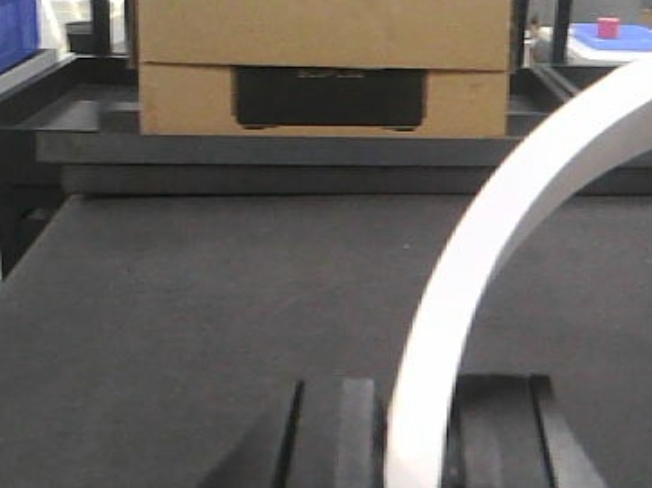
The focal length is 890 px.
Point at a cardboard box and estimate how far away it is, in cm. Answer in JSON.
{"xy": [316, 27], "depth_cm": 111.5}
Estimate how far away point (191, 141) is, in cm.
111.0
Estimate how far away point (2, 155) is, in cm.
154.0
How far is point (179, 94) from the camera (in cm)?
112.3
